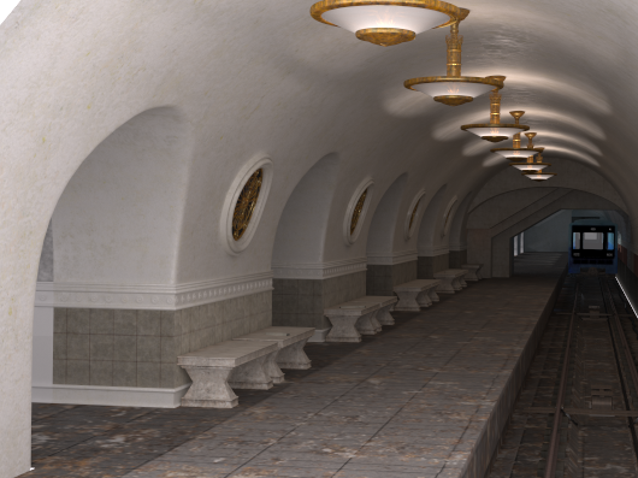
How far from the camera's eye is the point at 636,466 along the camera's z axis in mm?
13015

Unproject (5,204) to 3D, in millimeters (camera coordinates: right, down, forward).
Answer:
(-2139, -241, 7575)

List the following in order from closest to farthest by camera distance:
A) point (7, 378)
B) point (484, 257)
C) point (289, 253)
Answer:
point (7, 378)
point (289, 253)
point (484, 257)

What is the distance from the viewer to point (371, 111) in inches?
585

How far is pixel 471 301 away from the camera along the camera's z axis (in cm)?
2528

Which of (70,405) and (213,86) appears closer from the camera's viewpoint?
(213,86)

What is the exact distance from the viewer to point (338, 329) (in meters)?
16.8

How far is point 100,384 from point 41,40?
16.3 feet

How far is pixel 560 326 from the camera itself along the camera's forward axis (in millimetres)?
29631

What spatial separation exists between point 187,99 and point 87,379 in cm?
331

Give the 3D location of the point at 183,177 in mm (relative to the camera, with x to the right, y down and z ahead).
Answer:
(-1305, -597, 10536)

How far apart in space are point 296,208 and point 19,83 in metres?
9.71

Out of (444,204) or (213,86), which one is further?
(444,204)

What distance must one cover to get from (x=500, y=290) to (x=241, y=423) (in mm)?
20190

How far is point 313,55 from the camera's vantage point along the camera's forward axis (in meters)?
10.9

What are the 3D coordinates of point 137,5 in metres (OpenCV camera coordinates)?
(-1.24, -1.61, 7.48)

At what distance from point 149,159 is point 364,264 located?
958cm

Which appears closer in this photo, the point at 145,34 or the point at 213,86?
the point at 145,34

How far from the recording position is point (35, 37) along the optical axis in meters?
6.85

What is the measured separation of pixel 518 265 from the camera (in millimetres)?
47124

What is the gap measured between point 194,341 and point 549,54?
17.3 ft

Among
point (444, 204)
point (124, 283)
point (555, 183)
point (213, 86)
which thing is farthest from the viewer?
point (555, 183)

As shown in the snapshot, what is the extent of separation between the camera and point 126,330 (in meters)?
11.0
